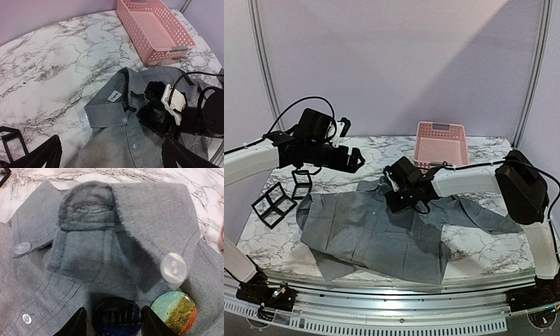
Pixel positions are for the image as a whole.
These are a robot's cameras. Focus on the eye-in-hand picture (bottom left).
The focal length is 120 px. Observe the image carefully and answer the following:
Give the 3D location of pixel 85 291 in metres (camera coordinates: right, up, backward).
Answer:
(-0.023, -0.034, -0.096)

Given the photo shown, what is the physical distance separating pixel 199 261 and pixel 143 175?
12.6 centimetres

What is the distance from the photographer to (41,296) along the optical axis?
0.094m

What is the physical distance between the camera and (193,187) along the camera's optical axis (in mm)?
129

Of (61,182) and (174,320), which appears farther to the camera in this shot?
(61,182)

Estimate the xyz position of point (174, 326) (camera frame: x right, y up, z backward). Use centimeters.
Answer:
(4.9, -6.0, -7.3)

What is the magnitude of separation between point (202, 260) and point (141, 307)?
8.3 centimetres

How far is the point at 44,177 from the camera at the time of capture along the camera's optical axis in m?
0.142

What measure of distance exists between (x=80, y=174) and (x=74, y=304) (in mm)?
160

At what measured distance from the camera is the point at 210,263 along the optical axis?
0.102m

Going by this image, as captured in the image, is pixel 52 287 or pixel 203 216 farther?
pixel 203 216

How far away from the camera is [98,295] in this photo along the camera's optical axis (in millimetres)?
95

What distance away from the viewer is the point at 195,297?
85 mm

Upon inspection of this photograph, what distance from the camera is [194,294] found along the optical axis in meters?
0.086

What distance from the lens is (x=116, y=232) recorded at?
66 mm

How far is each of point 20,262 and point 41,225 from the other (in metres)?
0.045

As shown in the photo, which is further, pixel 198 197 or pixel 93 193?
pixel 198 197
